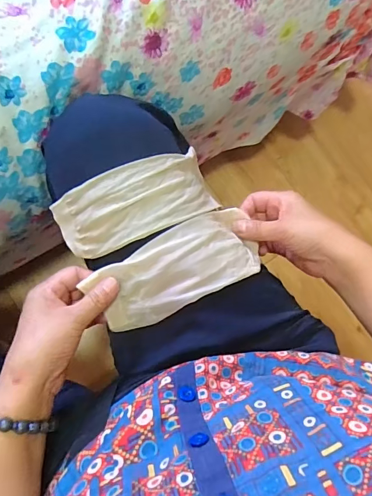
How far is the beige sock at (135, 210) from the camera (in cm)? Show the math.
Edges: (61, 231), (201, 173)
Physical size ≈ 14.9 cm
Size in pixels = √((201 - 61)² + (231 - 173)²) = 152 px
Focal length ≈ 390 px
Depth = focal length · physical size / size in pixels = 390 · 14.9 / 152 = 38.2 cm
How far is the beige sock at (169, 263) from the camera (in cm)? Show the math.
Edges: (82, 293), (242, 213)
Physical size ≈ 17.5 cm
Size in pixels = √((242 - 82)² + (293 - 213)²) = 179 px
Depth = focal length · physical size / size in pixels = 390 · 17.5 / 179 = 38.1 cm
